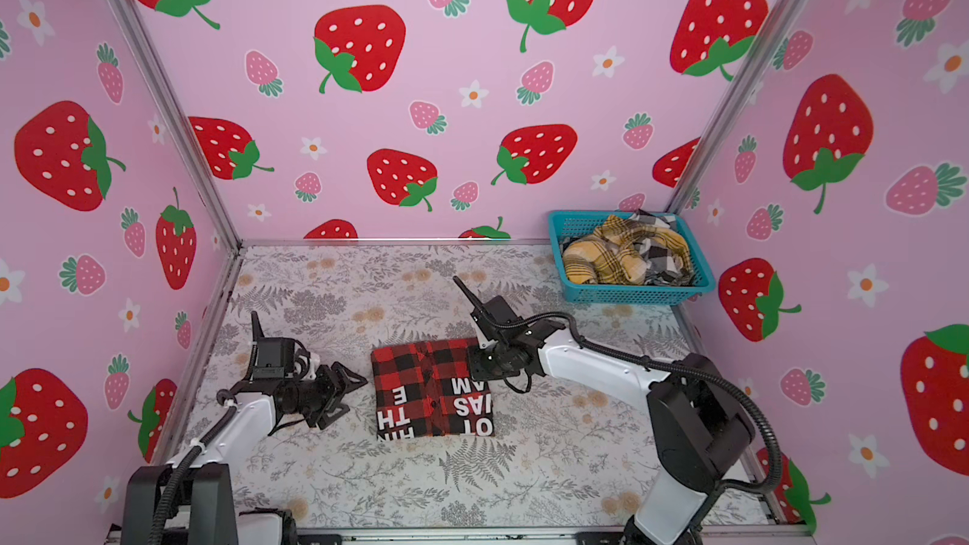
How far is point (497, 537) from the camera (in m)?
0.783
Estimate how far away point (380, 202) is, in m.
1.175
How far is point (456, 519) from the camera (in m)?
0.794
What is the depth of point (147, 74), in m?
0.870
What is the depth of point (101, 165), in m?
0.766
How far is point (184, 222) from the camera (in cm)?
103.7
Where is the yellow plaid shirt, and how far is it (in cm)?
(618, 253), 107.6 cm
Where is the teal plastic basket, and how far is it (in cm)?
(564, 224), 118.0 cm
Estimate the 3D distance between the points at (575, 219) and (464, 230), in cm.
29.5
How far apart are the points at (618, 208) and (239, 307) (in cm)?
102.1
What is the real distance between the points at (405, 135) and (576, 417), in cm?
72.2
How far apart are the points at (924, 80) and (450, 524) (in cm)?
95.4
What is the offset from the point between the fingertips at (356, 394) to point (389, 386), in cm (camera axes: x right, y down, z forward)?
6.1, -0.5, 4.8
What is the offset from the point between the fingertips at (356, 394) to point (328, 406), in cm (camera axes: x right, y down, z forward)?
-3.6, -0.1, -9.0
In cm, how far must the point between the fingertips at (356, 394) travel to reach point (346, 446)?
10.7
